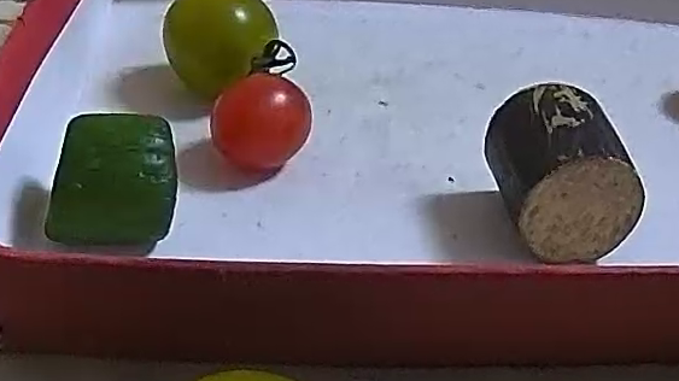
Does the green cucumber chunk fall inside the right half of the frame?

no

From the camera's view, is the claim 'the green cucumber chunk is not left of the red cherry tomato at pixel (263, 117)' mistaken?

yes

